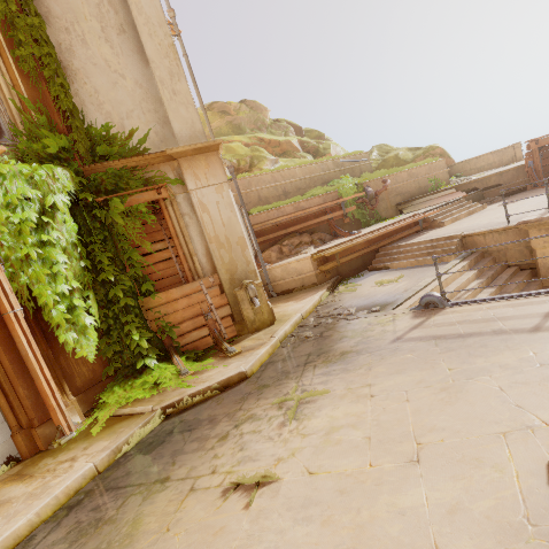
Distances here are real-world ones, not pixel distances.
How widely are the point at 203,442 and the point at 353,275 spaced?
9170mm

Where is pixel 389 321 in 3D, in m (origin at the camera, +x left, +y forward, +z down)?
(-2.31, 7.15, 0.94)

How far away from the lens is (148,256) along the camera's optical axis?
27.9 ft

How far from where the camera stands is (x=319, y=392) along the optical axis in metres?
5.10

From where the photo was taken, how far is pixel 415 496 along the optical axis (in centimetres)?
287

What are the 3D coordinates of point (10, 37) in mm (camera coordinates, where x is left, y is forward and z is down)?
(4846, 7390, -4366)

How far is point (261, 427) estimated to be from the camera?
478 cm

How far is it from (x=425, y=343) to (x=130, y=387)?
5.58 m

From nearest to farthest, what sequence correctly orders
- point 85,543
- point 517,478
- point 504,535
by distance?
point 504,535 → point 517,478 → point 85,543

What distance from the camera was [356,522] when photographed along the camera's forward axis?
283 centimetres

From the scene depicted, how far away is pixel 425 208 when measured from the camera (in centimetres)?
1635

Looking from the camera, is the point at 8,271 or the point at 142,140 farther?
the point at 142,140

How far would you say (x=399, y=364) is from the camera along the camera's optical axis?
522 cm

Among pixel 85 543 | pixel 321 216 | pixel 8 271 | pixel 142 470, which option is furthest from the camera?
pixel 321 216

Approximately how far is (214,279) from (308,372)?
3.76 m

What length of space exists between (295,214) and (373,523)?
12036mm

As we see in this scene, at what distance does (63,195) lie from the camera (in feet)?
23.5

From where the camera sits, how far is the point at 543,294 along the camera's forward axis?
592cm

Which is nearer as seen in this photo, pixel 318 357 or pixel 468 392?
pixel 468 392

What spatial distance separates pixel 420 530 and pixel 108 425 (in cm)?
530

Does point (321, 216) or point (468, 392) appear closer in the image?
point (468, 392)

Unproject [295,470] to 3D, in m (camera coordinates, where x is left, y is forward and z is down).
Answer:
(-0.23, 3.71, 2.04)

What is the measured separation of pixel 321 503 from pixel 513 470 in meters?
1.64
